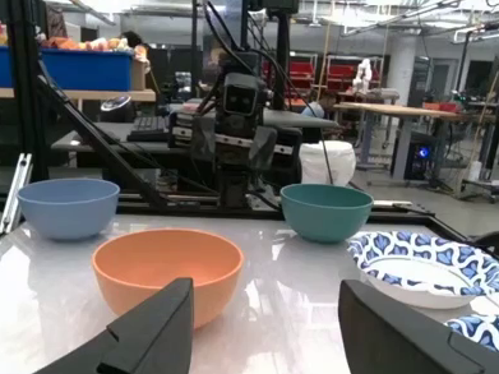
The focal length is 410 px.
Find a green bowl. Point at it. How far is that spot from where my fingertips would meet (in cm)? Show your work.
Where the fingertips would meet: at (266, 295), depth ≈ 10.9 cm
Green bowl: at (327, 209), depth ≈ 63.3 cm
Forward = object depth - fingertip depth = 63.3 - 10.9 = 52.4 cm
Right of the fingertips ≈ 14.4 cm
Down from the fingertips ≈ -4.1 cm
Distance = √(forward² + right² + down²) = √(52.4² + 14.4² + (-4.1)²) = 54.5 cm
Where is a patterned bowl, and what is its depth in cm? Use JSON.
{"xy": [431, 271], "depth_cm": 55.8}
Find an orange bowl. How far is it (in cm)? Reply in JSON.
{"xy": [157, 255], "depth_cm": 51.4}
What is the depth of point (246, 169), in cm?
72.9
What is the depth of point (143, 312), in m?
0.08
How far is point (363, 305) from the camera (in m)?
0.09
